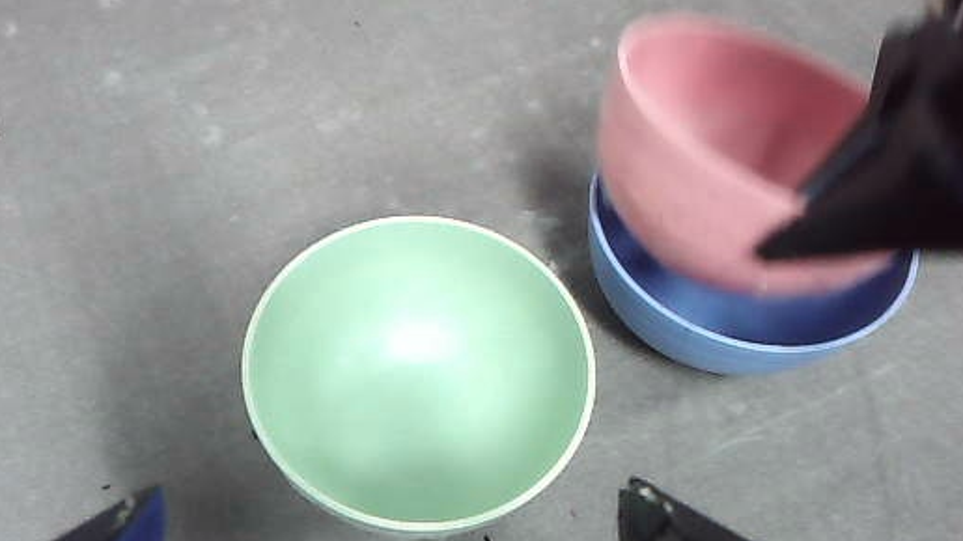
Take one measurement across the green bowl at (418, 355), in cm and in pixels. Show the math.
Actual span ≈ 14.8 cm
Edges: (243, 375), (594, 375)
Span in pixels = 594 − 243 = 351 px
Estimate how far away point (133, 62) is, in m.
0.549
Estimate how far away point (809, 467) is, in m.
0.413
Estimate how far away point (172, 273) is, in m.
0.470
